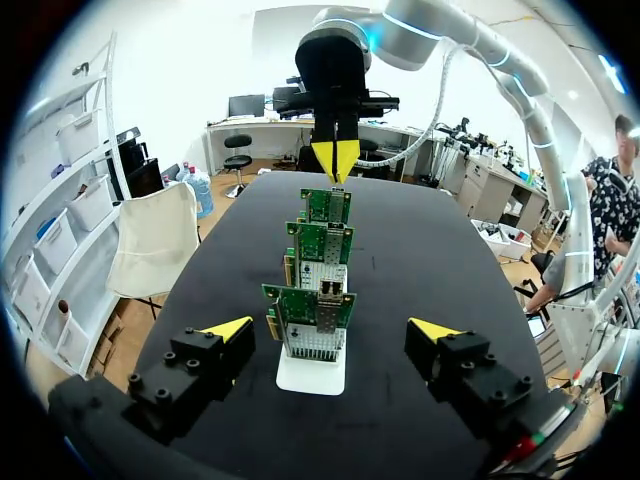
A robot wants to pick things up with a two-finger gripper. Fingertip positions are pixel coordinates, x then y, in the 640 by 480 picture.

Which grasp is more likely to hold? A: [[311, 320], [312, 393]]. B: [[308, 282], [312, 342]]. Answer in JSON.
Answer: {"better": "B", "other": "finger_hits_object"}

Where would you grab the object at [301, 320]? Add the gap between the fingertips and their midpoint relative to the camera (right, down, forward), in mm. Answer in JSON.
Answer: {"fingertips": [[249, 296], [369, 315]], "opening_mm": 89, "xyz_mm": [-16, 45, 145]}

